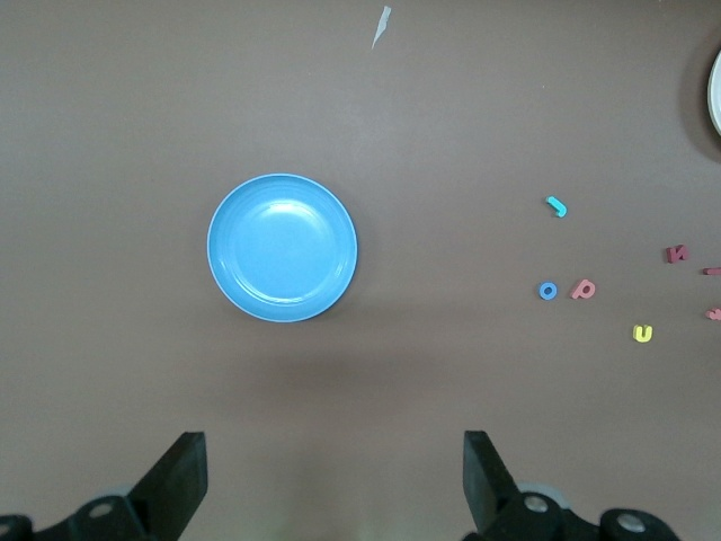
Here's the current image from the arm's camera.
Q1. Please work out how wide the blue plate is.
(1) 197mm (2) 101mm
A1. 1

